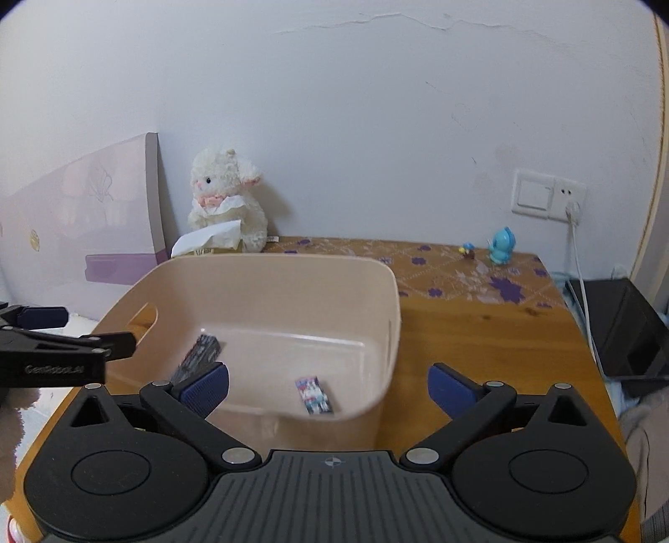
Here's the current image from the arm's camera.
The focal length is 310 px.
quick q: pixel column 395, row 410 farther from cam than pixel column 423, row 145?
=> no
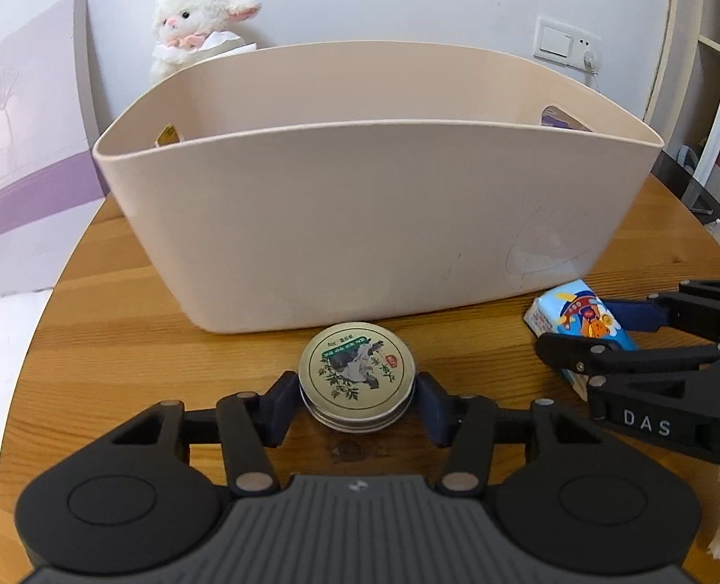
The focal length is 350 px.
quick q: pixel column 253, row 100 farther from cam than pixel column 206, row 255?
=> yes
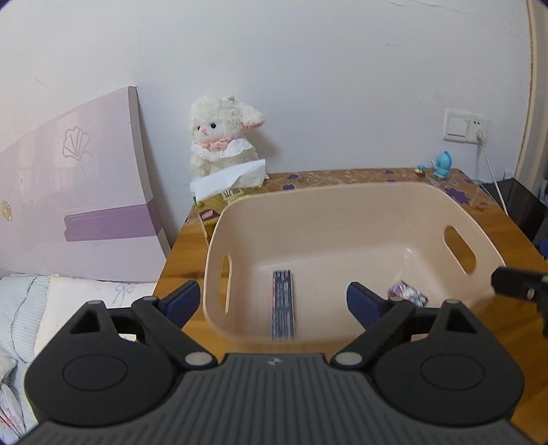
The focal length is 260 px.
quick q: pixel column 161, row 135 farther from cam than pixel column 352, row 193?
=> yes
